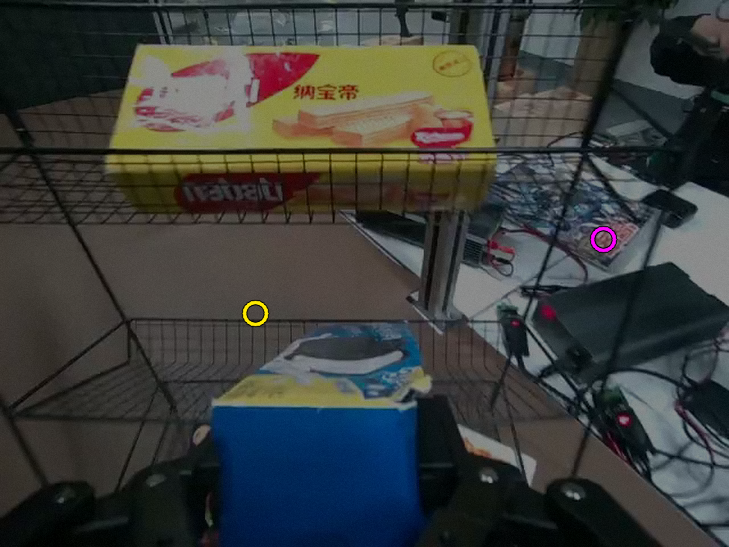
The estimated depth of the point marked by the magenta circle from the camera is 0.787 m.
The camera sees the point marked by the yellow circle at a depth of 0.661 m.
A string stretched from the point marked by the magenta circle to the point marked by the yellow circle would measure 0.616 m.
